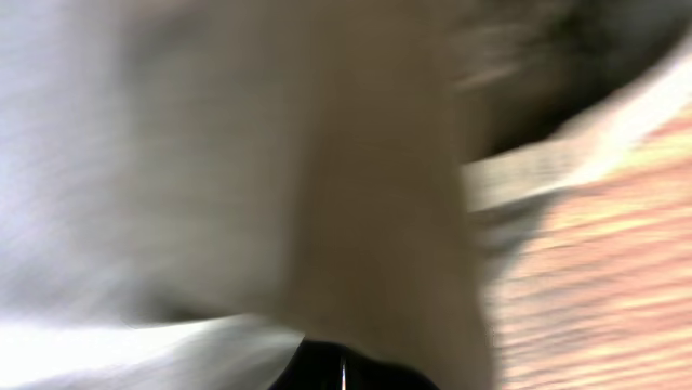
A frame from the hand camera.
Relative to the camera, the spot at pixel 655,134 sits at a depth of 7.4 centimeters.
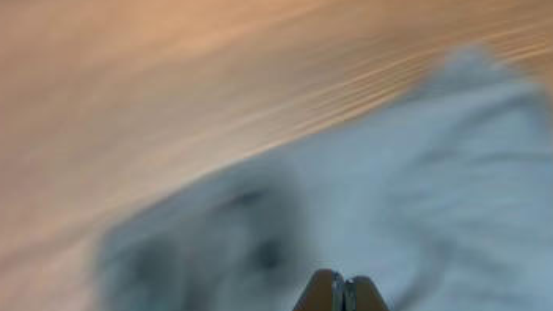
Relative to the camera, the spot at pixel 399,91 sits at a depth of 33.8 centimeters.
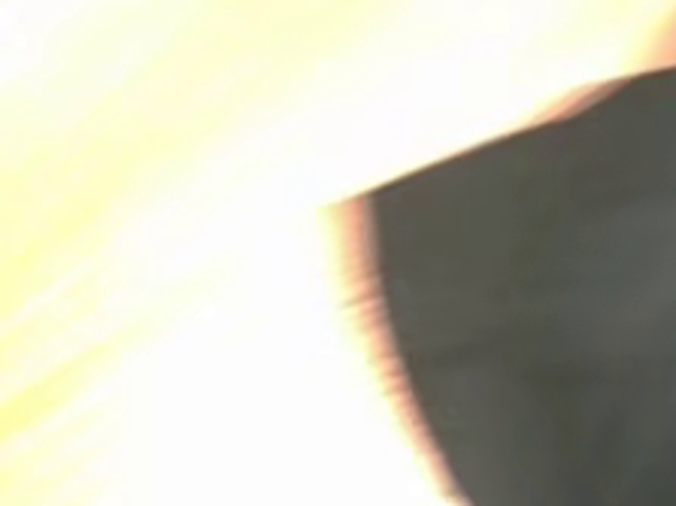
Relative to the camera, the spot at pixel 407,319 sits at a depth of 29.3 centimeters.
